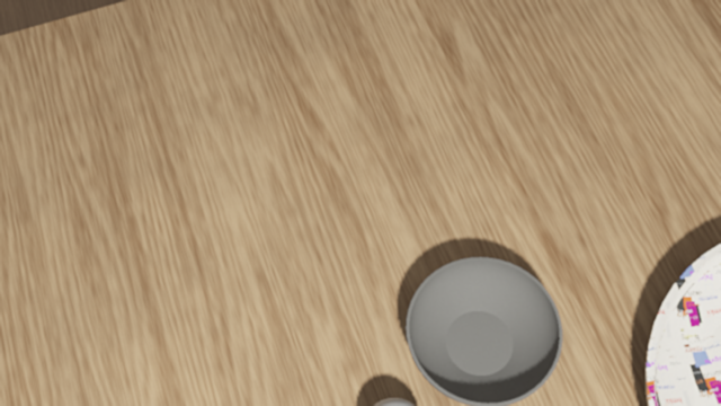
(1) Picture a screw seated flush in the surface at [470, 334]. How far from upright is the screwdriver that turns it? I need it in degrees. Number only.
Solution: 0
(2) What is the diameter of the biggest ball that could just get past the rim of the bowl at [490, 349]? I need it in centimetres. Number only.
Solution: 11
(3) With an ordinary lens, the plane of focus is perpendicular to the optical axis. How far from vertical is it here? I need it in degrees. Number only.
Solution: 63
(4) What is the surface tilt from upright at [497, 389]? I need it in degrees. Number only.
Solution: 54
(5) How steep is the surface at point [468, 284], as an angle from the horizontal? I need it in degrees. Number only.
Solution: 40
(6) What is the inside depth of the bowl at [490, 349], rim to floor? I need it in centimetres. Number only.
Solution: 3
